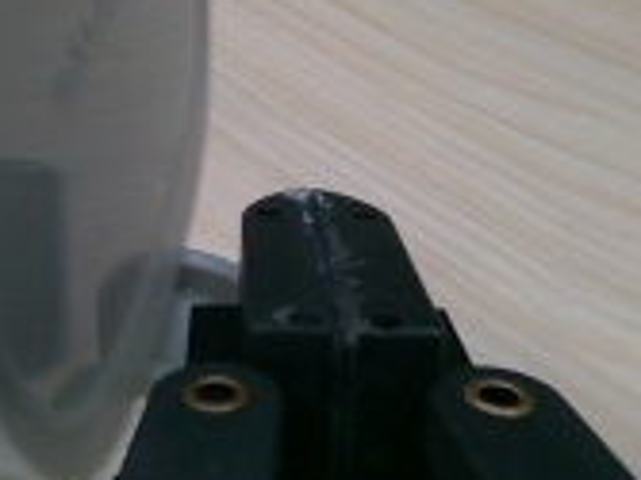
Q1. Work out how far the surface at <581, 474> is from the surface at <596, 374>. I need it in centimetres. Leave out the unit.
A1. 15.4

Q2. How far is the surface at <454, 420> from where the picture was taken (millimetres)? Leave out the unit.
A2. 70

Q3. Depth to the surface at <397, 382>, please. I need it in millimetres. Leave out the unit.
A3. 79

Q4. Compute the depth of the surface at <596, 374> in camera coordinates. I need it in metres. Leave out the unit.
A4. 0.211

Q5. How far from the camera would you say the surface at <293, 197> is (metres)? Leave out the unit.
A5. 0.120

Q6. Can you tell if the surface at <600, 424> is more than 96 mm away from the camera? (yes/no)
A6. Yes.

